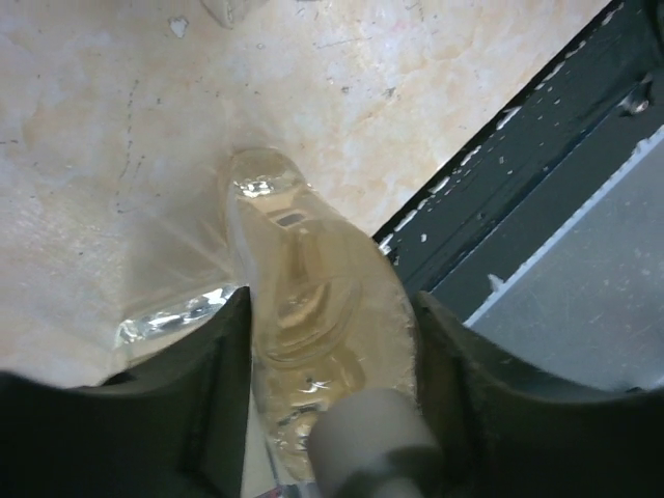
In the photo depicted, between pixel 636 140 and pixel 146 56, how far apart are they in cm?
35.8

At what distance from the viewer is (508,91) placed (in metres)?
0.270

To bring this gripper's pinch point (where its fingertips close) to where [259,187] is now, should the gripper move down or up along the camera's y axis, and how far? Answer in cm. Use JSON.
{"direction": "up", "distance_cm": 5.2}

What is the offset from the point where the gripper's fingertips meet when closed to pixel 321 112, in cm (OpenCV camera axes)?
(-1.0, -9.7, 8.1)

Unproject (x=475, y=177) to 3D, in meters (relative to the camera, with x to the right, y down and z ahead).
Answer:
(0.098, -0.051, 0.287)

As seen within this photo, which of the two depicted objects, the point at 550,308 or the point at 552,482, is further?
the point at 550,308

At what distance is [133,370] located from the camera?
3.18 inches

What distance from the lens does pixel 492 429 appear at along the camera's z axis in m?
0.066

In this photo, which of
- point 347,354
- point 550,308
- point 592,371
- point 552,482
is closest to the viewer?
point 552,482

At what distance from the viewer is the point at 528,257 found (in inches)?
13.26

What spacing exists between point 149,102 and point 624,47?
316mm

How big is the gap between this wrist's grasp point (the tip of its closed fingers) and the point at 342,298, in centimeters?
1.9

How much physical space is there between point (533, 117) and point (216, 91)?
0.215m

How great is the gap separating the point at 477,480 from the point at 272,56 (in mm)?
205

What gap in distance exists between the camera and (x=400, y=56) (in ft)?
0.766

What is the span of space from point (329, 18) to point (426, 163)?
0.355ft

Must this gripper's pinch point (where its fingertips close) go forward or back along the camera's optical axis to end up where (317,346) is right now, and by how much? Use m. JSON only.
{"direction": "back", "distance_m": 0.022}

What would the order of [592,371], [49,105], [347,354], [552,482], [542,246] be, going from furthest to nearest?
[592,371], [542,246], [49,105], [347,354], [552,482]

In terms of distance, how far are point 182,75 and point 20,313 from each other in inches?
6.11

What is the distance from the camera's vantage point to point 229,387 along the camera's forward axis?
9.8cm

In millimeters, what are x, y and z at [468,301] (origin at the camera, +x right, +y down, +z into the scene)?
(107, 42, 332)

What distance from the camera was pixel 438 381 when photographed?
4.03 inches

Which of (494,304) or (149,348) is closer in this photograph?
(149,348)

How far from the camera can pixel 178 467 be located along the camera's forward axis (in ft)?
0.229

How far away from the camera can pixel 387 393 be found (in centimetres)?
10.1

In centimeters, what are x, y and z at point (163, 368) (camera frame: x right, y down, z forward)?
(-3.5, 2.4, 8.1)

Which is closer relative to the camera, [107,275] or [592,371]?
[107,275]
